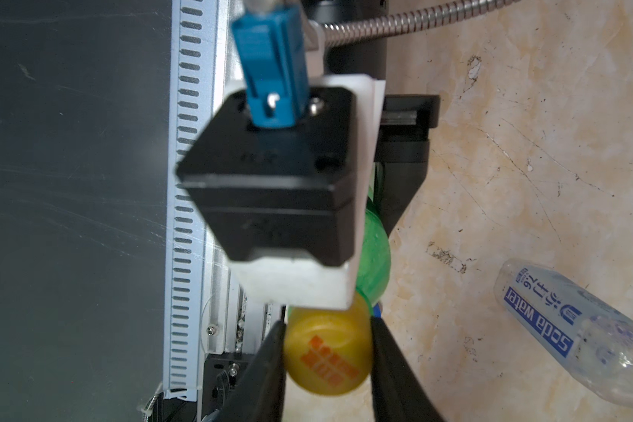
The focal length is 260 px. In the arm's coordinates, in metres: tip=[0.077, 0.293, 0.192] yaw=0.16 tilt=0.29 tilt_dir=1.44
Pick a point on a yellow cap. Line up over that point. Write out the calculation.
Yellow cap: pixel (327, 342)
Spot straight below the gripper: (330, 337)
Offset right in the image ≈ -0.002 m
Offset up in the image ≈ 0.011 m
Image right, in the arm's axes = (cos(yaw), sin(yaw)) = (cos(0.16), sin(0.16)) = (0.987, 0.159)
Image up, in the arm's axes = (-sin(yaw), cos(yaw)) = (-0.159, 0.987)
Move = offset right × image right + offset up × image up = -0.002 × (0.987, 0.159) + 0.011 × (-0.159, 0.987) = (-0.004, 0.011) m
Goal = tip + move = (0.077, 0.293) + (-0.004, 0.011) = (0.073, 0.304) m
Length of the move = √((-0.004)² + 0.011²) = 0.012 m
Lined up before the move (within 0.02 m)? 0.012 < 0.02, so yes
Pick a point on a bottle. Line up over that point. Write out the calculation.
Bottle: pixel (609, 353)
Spot straight below the gripper: (330, 337)
Offset right in the image ≈ 0.216 m
Offset up in the image ≈ -0.078 m
Image right, in the arm's axes = (cos(yaw), sin(yaw)) = (cos(0.16), sin(0.16)) = (0.987, 0.159)
Image up, in the arm's axes = (-sin(yaw), cos(yaw)) = (-0.159, 0.987)
Move = offset right × image right + offset up × image up = 0.216 × (0.987, 0.159) + (-0.078) × (-0.159, 0.987) = (0.226, -0.043) m
Goal = tip + move = (0.077, 0.293) + (0.226, -0.043) = (0.303, 0.250) m
Length of the move = √(0.226² + (-0.043)²) = 0.230 m
Lined up before the move (within 0.02 m)? 0.230 ≥ 0.02, so no
